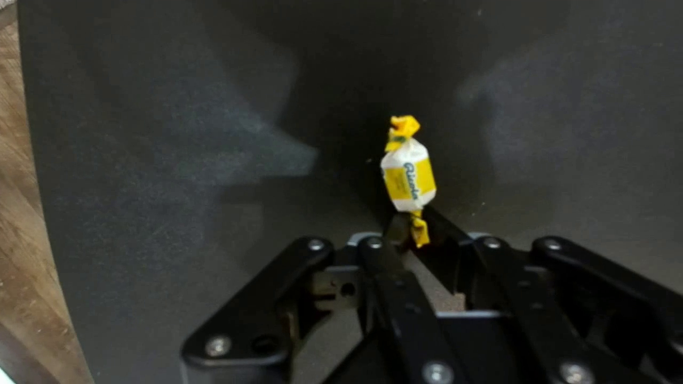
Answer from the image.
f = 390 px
<question>Which one is less deep in the scene, the spot at pixel (x=570, y=181) or the spot at pixel (x=404, y=319)?
1: the spot at pixel (x=570, y=181) 2: the spot at pixel (x=404, y=319)</question>
<answer>2</answer>
<question>Say the depth of the spot at pixel (x=516, y=129).
1: 9 cm 2: 16 cm 3: 27 cm 4: 6 cm</question>
<answer>2</answer>
<question>In this picture, how far from the camera is the spot at pixel (x=543, y=190)?
1: 17 cm 2: 34 cm 3: 8 cm 4: 4 cm</question>
<answer>1</answer>
<question>distance from camera to the spot at pixel (x=602, y=88)?
1: 10 cm 2: 15 cm 3: 25 cm 4: 6 cm</question>
<answer>2</answer>
<question>Guess how far the spot at pixel (x=333, y=73) is from the lens.
1: 30 cm 2: 119 cm 3: 60 cm 4: 15 cm</question>
<answer>4</answer>
<question>From the camera, how far is the spot at pixel (x=533, y=78)?
1: 7 cm 2: 4 cm 3: 15 cm</question>
<answer>3</answer>
